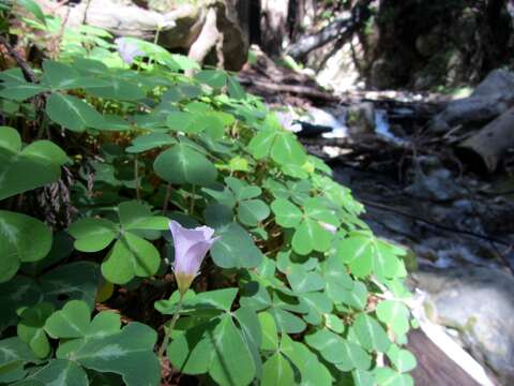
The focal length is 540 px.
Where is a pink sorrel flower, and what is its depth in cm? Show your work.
Pixel: (190, 252)
Edges: (181, 293), (194, 228)
Size in pixels = sqrt((194 - 181)^2 + (293 - 228)^2) = 66 px
Real size: about 2.7 cm
Distance from the camera = focal length * real size / size in pixels = 540 * 2.7 / 66 = 22.1 cm
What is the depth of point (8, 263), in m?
0.214
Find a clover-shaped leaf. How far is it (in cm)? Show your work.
Pixel: (125, 243)
Edges: (70, 233), (155, 248)
Size in pixels = sqrt((155 - 70)^2 + (248 - 233)^2) = 86 px
Real size: about 3.8 cm
Distance from the camera = focal length * real size / size in pixels = 540 * 3.8 / 86 = 23.9 cm
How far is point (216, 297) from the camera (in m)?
0.229
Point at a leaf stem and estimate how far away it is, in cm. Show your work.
Pixel: (170, 328)
Edges: (159, 358), (183, 294)
Size in pixels = sqrt((183 - 159)^2 + (358 - 294)^2) = 68 px
Real size: about 2.8 cm
Distance from the camera = focal length * real size / size in pixels = 540 * 2.8 / 68 = 22.2 cm
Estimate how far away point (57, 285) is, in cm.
23.0
